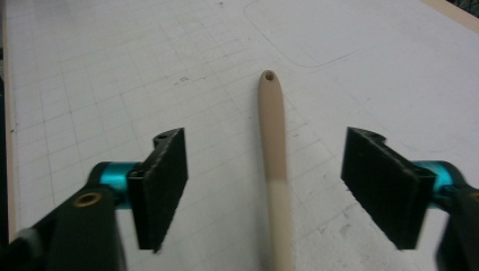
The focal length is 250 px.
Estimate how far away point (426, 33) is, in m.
0.30
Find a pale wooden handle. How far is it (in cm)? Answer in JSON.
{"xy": [270, 95], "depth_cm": 23.3}
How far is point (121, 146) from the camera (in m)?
0.21
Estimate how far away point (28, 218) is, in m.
0.18
